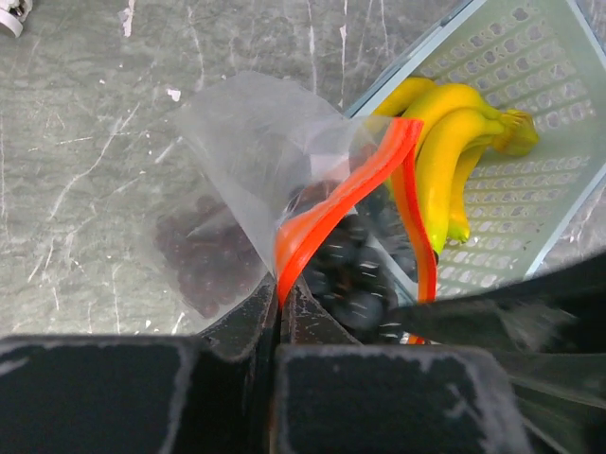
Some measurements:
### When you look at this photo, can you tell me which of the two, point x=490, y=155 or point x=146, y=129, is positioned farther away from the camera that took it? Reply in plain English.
Point x=490, y=155 sits farther back.

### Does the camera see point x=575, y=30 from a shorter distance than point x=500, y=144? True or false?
true

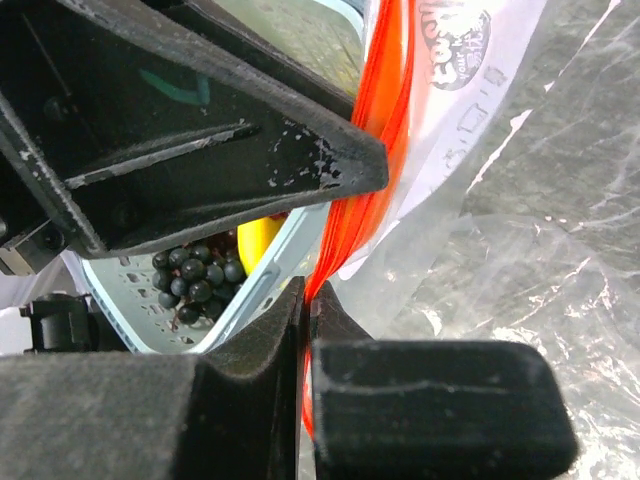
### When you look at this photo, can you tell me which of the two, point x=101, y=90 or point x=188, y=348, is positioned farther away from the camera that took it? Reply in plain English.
Point x=188, y=348 sits farther back.

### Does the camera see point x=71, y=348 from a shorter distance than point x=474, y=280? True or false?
false

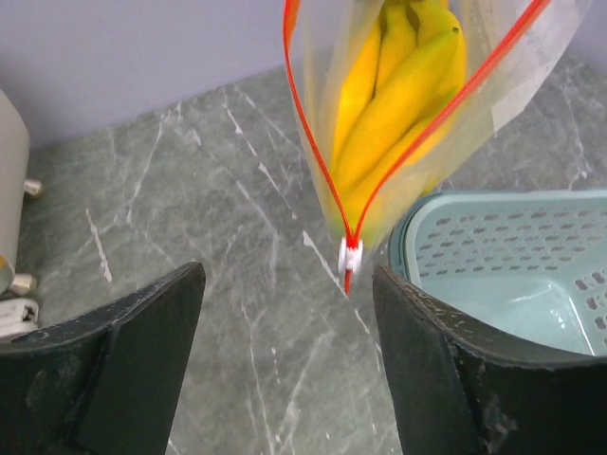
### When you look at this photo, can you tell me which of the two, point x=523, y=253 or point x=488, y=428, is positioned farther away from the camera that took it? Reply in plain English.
Point x=523, y=253 sits farther back.

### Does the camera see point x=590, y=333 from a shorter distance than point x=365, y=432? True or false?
false

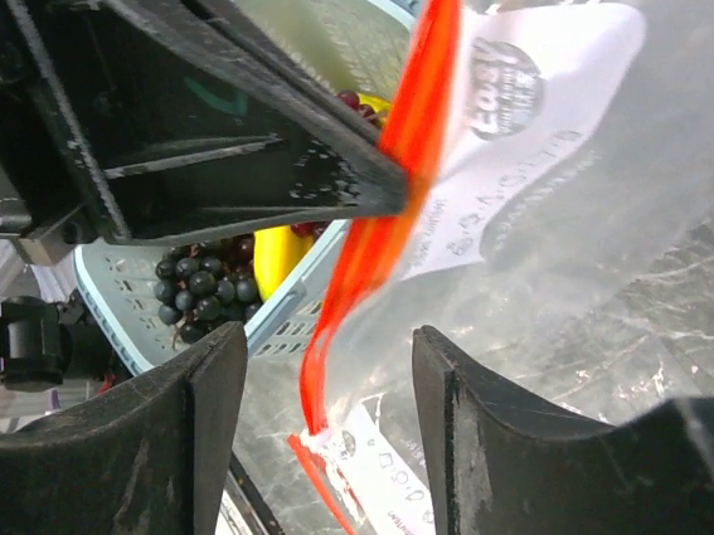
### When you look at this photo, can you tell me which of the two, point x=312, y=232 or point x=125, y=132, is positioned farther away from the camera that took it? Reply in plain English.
Point x=312, y=232 sits farther back.

